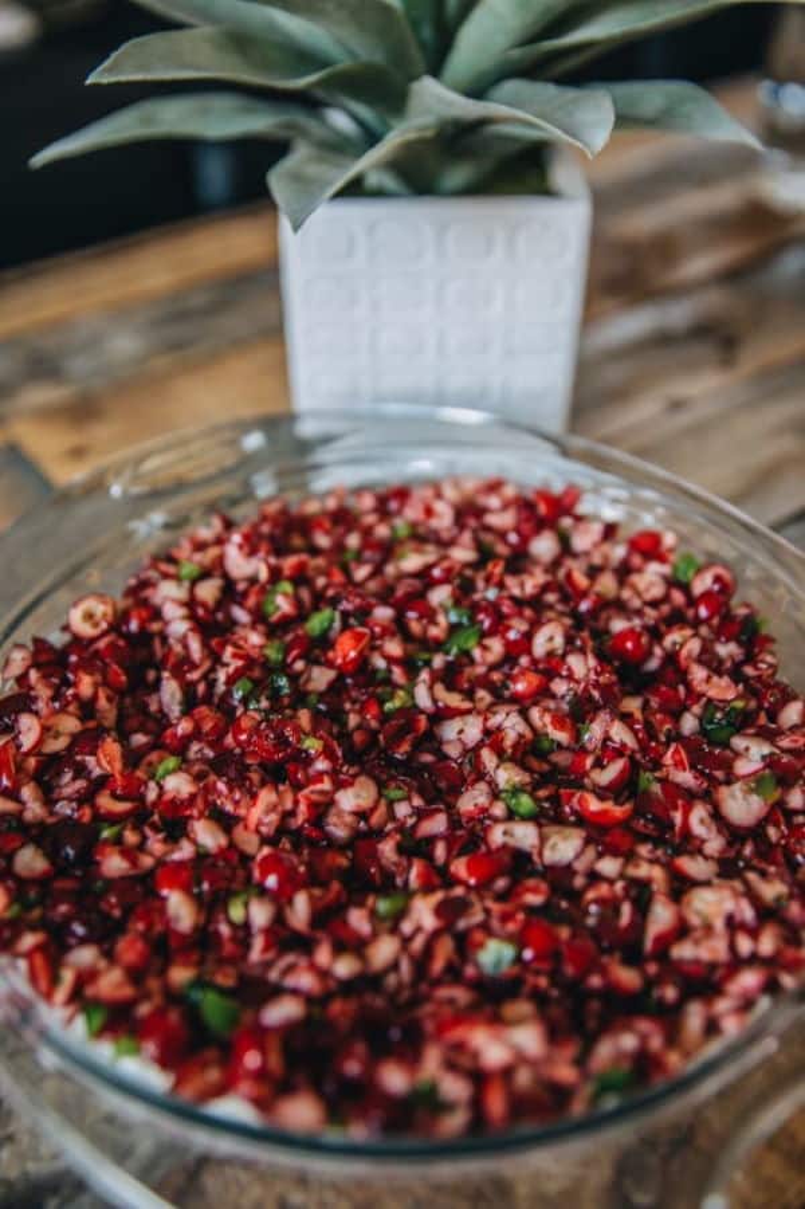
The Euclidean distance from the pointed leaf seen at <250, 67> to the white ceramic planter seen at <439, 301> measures 4.6 in.
